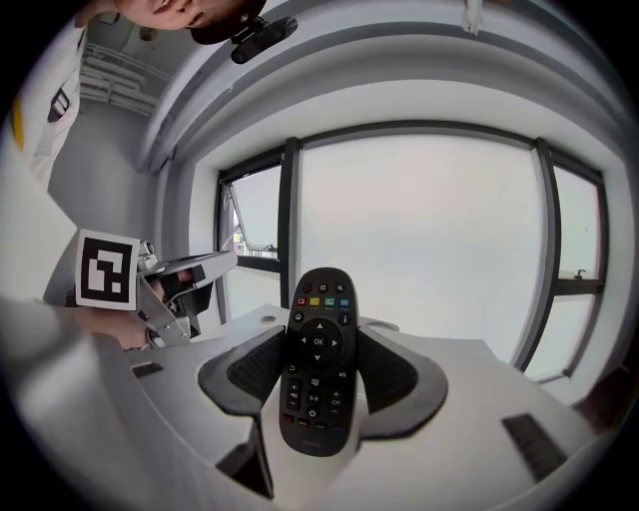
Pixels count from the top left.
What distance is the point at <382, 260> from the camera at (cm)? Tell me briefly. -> Depth: 78.6 centimeters.
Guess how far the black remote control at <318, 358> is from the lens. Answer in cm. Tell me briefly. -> Approximately 9.4 centimeters.
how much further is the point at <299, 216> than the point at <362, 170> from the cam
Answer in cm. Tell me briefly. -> Around 17.0 centimeters deeper.
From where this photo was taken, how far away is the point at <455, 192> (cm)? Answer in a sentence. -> The camera is 59.8 centimeters from the point at <455, 192>.
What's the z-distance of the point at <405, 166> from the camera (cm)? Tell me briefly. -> 69.5 centimeters.
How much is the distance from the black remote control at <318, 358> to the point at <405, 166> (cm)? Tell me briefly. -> Best guess: 94.2 centimeters.
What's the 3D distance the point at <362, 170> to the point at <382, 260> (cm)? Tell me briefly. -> About 53.6 centimeters.
